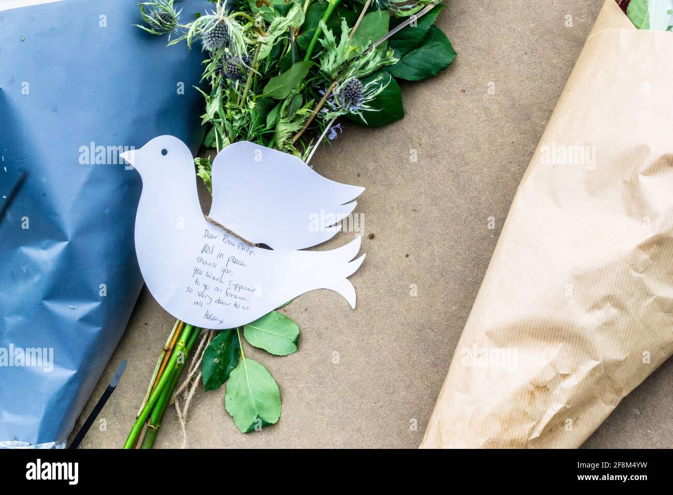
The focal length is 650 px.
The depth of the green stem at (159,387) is 490 millimeters.
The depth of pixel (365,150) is 512 millimeters.
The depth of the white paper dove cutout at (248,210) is 485 millimeters.
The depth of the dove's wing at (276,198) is 486 millimeters.
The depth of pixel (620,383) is 436 millimeters.
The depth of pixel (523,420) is 423 millimeters.
